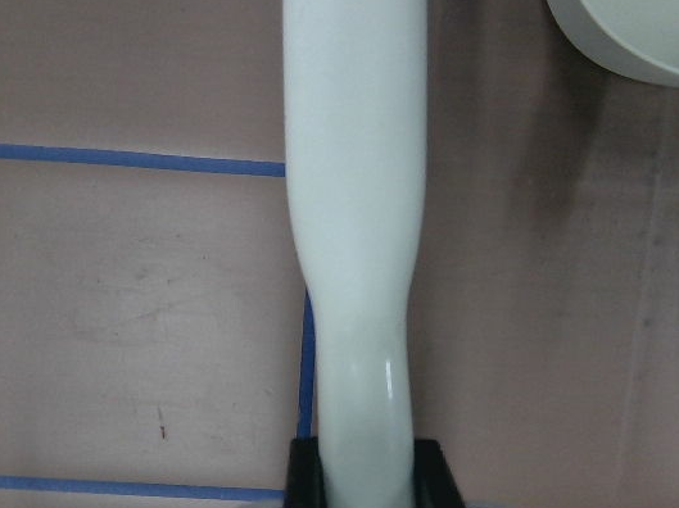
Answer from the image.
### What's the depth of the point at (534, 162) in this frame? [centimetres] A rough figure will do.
42 centimetres.

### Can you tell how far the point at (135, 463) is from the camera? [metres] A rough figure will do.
Roughly 0.43 metres from the viewpoint.

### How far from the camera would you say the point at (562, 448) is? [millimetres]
Its depth is about 445 millimetres.

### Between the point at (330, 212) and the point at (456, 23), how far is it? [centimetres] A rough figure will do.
Best guess: 31 centimetres.

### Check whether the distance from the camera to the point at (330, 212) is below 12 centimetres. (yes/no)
no

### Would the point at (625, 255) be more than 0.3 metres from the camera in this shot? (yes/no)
yes

